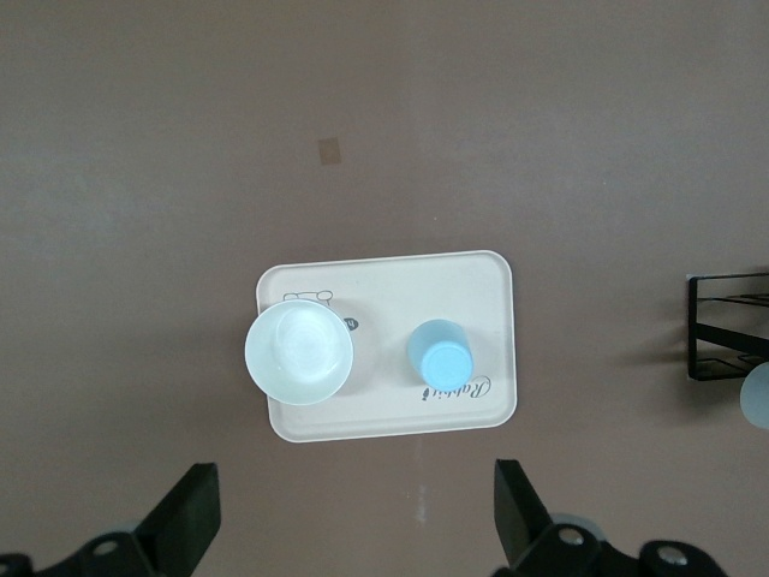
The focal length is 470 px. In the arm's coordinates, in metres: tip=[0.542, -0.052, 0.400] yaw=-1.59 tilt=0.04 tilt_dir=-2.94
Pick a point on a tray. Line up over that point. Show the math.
Tray: pixel (382, 297)
Where the gripper would land: (377, 303)
Error right in the image ≈ 0.007 m
Error up in the image ≈ 0.007 m
Image right, in the arm's axes = (cos(yaw), sin(yaw)) = (cos(-1.59), sin(-1.59)) = (-0.019, -1.000)
Image up, in the arm's axes = (-sin(yaw), cos(yaw)) = (1.000, -0.019)
Move = error right * image right + error up * image up = 0.007 * (-0.019, -1.000) + 0.007 * (1.000, -0.019) = (0.007, -0.007) m
New position = tip + move = (0.542, -0.052) + (0.007, -0.007) = (0.549, -0.059) m
Distance to move = sqrt(0.007^2 + (-0.007)^2) = 0.010 m
Lined up before moving (within 0.02 m)? 0.010 < 0.02, so yes
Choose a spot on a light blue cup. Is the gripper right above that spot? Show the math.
Light blue cup: pixel (439, 349)
Where the gripper would land: (377, 303)
Error right in the image ≈ 0.065 m
Error up in the image ≈ -0.038 m
Image right, in the arm's axes = (cos(yaw), sin(yaw)) = (cos(-1.59), sin(-1.59)) = (-0.019, -1.000)
Image up, in the arm's axes = (-sin(yaw), cos(yaw)) = (1.000, -0.019)
Move = error right * image right + error up * image up = 0.065 * (-0.019, -1.000) + (-0.038) * (1.000, -0.019) = (-0.039, -0.064) m
New position = tip + move = (0.542, -0.052) + (-0.039, -0.064) = (0.503, -0.116) m
Distance to move = sqrt((-0.039)^2 + (-0.064)^2) = 0.075 m
Lined up (within 0.02 m)? 0.075 >= 0.02, so no
